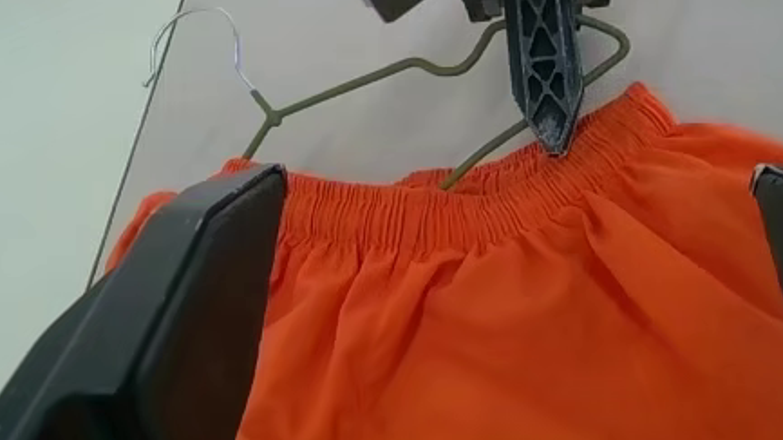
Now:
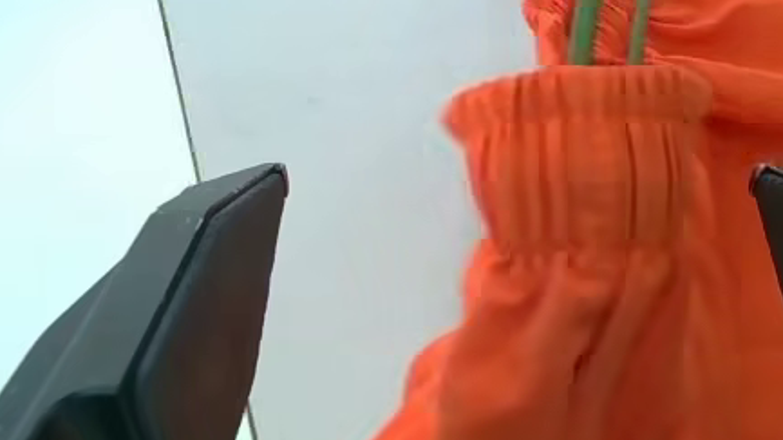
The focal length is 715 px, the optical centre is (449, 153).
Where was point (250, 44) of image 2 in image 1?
[214, 104]
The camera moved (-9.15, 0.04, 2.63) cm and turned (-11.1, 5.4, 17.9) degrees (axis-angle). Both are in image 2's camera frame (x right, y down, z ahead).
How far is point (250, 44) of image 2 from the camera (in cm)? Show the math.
Match in image 1: (214, 104)
Lens distortion: small
Without the rotation = (214, 104) rotated by (11.1, -5.4, -17.9) degrees = (105, 50)
Parallax in x = 105 - 250 = -145 px
Pixels from centre = 105 - 449 = -344 px
Depth = (focal length * move right - pixels from centre * move ahead) / parallax = (715 * (-9.15) - (-344) * 2.63) / (-145) = (-6542.25 - (-904.72)) / (-145) = -5637.53 / (-145) = 38.9 cm
